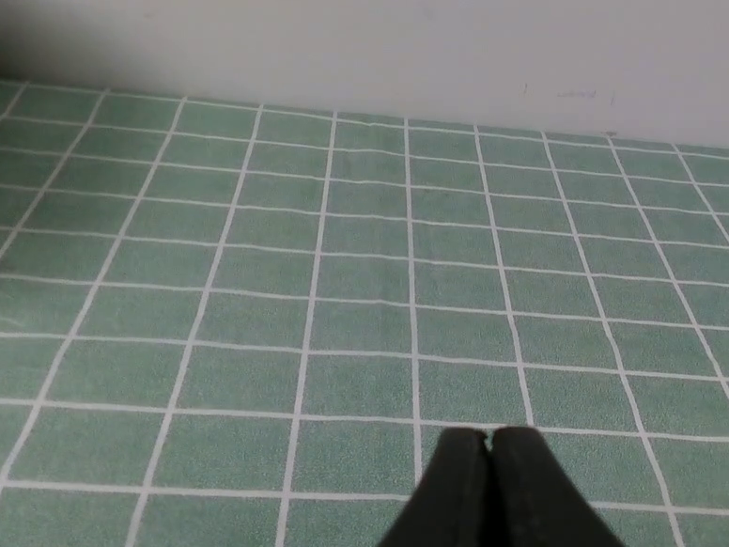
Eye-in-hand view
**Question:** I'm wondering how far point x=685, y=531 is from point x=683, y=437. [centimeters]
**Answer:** 4.7 centimeters

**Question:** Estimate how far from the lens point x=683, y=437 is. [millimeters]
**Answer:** 331 millimeters

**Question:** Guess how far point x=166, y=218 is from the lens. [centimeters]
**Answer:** 43.8 centimeters

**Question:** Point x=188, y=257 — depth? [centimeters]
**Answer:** 41.1 centimeters

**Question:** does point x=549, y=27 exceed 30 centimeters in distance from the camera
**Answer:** yes

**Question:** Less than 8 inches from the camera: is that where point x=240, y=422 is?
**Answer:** no

